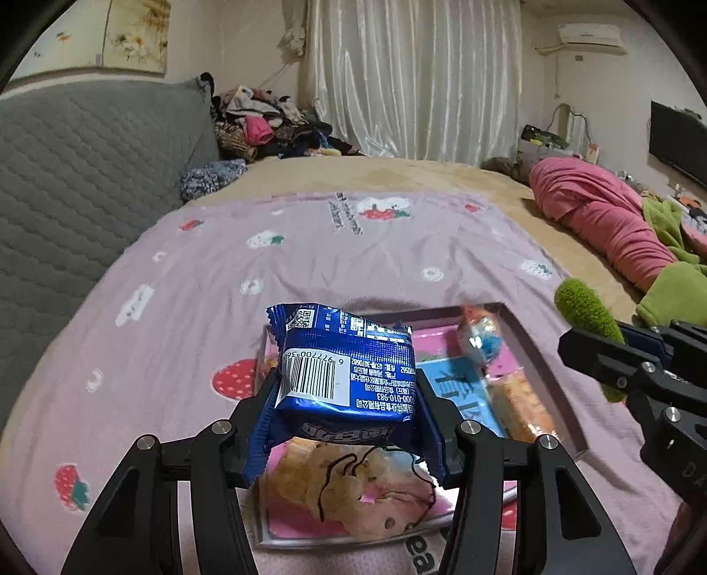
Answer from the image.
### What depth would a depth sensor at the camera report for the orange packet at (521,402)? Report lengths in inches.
8.3 inches.

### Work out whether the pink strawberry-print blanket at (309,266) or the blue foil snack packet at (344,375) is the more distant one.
The pink strawberry-print blanket.

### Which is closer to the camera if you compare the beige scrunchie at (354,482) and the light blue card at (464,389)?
The beige scrunchie.

